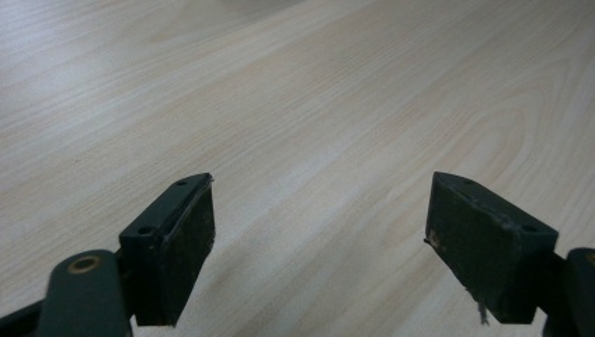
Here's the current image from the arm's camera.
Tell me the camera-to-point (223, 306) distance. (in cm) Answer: 11.1 cm.
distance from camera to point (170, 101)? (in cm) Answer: 16.1 cm.
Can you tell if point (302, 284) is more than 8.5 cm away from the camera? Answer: Yes.
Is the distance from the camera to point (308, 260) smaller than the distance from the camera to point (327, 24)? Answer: Yes.
